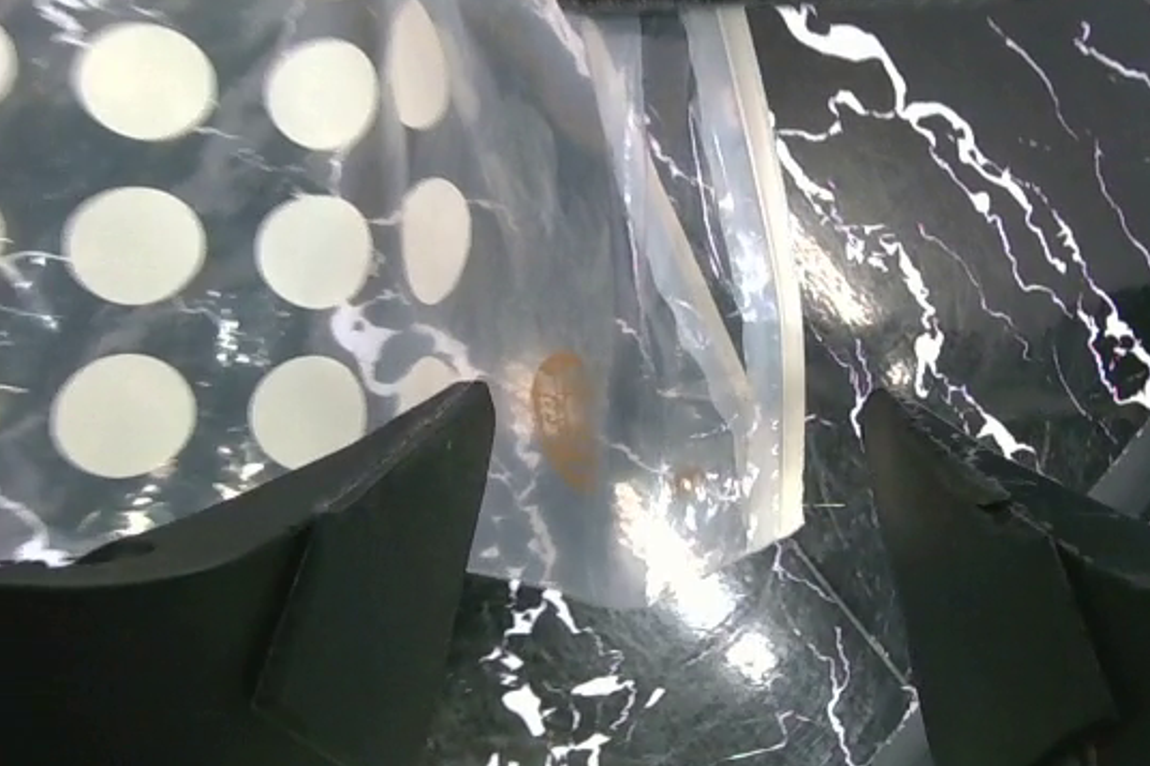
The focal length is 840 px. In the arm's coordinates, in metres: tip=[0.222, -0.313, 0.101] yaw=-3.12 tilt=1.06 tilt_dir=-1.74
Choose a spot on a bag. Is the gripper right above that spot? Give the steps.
Bag: pixel (325, 170)
Going straight down, the gripper lands at: (575, 425)
Offset right in the image ≈ -0.071 m
Offset up in the image ≈ 0.067 m
Image right, in the arm's axes = (cos(yaw), sin(yaw)) = (cos(-3.12), sin(-3.12)) = (-1.000, -0.022)
Image up, in the arm's axes = (-sin(yaw), cos(yaw)) = (0.022, -1.000)
Move = offset right × image right + offset up × image up = -0.071 × (-1.000, -0.022) + 0.067 × (0.022, -1.000) = (0.072, -0.065) m
Target = tip + move = (0.222, -0.313) + (0.072, -0.065) = (0.294, -0.378) m
Length of the move = √(0.072² + (-0.065)²) = 0.097 m
Lined up (within 0.02 m)? 0.097 ≥ 0.02, so no
